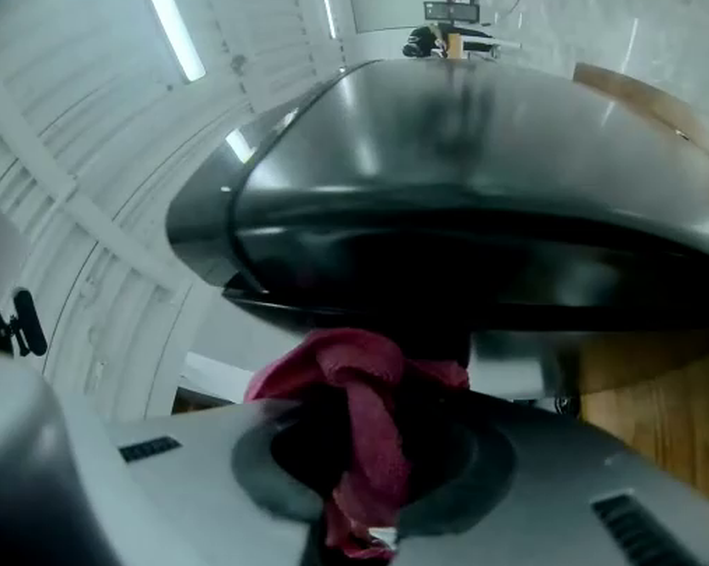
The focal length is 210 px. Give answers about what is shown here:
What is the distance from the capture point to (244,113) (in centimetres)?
180.8

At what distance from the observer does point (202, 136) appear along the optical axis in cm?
146.5

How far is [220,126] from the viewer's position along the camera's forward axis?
5.262ft

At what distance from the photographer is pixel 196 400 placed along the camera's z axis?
4.841ft

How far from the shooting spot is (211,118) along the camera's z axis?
1.48 metres

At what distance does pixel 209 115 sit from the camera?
1.44m

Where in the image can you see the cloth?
[357, 400]
